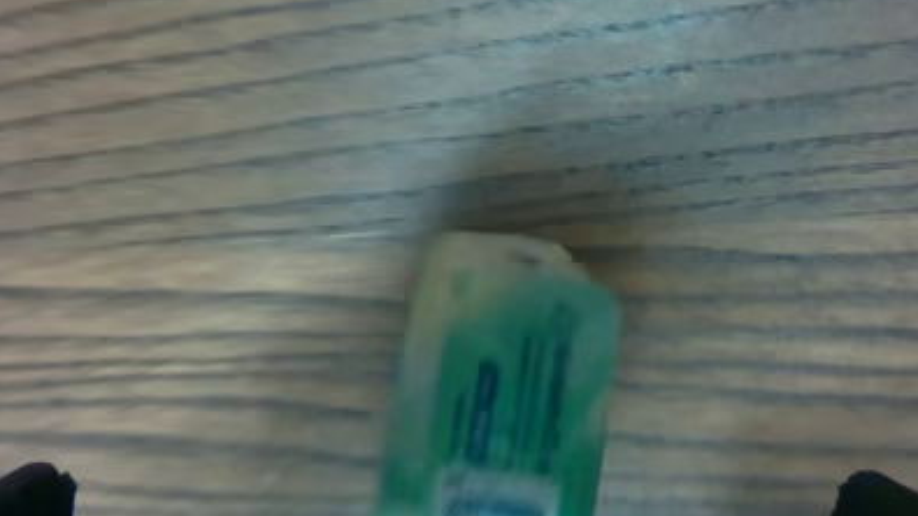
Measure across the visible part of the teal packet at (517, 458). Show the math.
Real size: about 2.8 cm
Opposite edges: (389, 435), (597, 473)
Size in the image = sqrt((597 - 389)^2 + (473 - 435)^2) = 211 px
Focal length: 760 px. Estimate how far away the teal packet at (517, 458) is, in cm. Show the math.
Distance from the camera = focal length * real size / size in the image = 760 * 2.8 / 211 = 10.1 cm
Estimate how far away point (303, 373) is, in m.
0.15
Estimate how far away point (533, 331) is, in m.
0.10
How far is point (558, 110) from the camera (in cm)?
14.2
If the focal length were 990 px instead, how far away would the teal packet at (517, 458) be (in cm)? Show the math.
Distance from the camera = focal length * real size / size in the image = 990 * 2.8 / 211 = 13.1 cm
